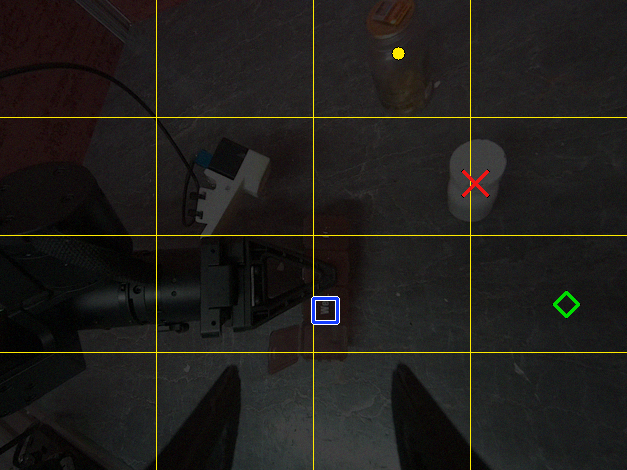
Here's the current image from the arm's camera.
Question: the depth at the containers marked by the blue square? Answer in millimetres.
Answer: Approximately 237 millimeters

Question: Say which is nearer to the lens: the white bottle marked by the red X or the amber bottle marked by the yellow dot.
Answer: The white bottle

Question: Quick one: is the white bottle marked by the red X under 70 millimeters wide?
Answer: Yes

